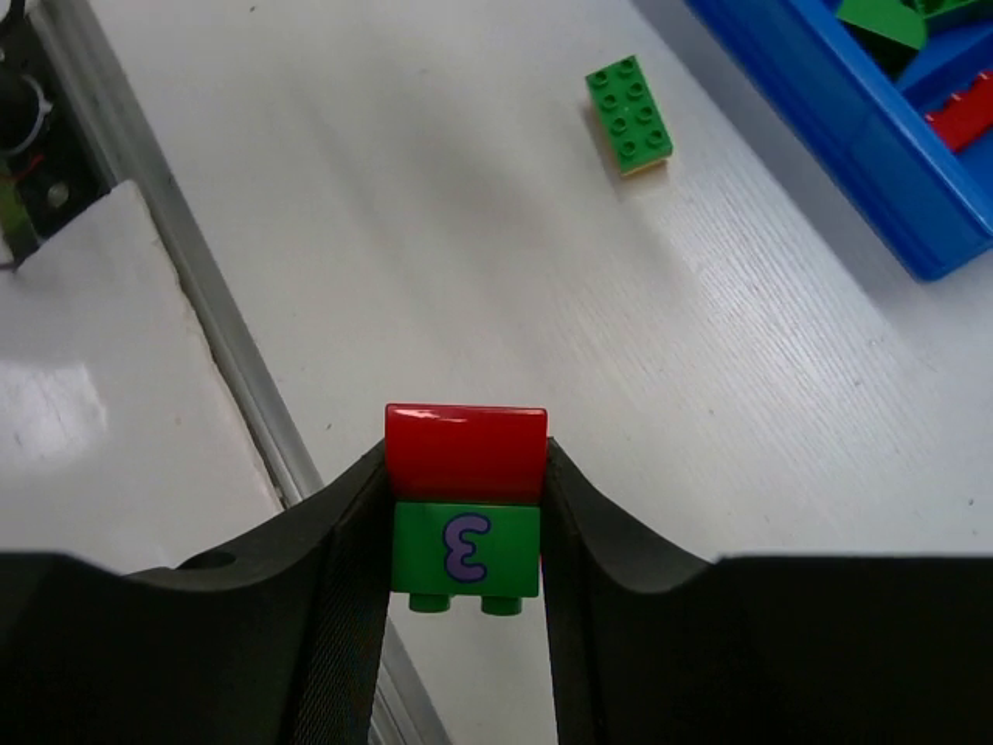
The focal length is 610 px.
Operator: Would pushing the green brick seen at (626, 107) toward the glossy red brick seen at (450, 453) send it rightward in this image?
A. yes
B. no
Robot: B
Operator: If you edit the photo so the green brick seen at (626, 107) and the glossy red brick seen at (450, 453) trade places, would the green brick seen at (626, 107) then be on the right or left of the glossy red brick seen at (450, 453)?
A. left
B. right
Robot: A
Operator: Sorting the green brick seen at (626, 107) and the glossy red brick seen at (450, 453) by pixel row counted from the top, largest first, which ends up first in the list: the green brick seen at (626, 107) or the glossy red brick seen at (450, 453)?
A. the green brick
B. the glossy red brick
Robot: B
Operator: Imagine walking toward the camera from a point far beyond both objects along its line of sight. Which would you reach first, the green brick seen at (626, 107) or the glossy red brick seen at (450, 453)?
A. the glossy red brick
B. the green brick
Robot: B
